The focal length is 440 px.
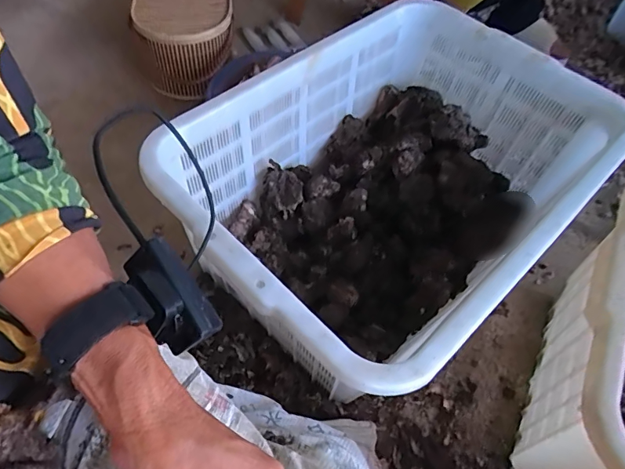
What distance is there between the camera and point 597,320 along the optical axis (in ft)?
1.638

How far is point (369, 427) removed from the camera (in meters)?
0.655

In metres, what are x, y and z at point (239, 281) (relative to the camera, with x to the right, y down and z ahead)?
(-0.080, 0.051, 0.468)

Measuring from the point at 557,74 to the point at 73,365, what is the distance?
0.774 meters

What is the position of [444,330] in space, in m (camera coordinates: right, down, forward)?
(0.136, 0.101, 0.460)

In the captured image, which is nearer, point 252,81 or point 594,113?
point 252,81

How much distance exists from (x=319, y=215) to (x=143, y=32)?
570 millimetres

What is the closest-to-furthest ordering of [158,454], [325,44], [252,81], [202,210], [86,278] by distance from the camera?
[158,454] → [86,278] → [202,210] → [252,81] → [325,44]

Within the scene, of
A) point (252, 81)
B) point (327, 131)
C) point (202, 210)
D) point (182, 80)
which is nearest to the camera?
point (202, 210)

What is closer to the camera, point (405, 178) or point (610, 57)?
point (405, 178)

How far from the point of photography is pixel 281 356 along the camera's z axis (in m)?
0.667

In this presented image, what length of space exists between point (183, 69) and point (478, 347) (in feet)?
2.637

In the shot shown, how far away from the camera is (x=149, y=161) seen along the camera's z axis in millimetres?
540

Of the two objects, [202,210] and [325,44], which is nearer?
[202,210]

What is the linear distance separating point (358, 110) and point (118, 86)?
2.228 feet

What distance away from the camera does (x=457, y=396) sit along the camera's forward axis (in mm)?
698

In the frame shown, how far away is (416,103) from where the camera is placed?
2.869 feet

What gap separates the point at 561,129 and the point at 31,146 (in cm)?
80.2

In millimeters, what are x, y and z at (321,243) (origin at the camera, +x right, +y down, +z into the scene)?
(13, 16, 726)

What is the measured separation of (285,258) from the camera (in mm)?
728

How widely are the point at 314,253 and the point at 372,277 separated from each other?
0.107 m

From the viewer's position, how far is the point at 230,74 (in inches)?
40.36

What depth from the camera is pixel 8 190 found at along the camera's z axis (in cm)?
22.1
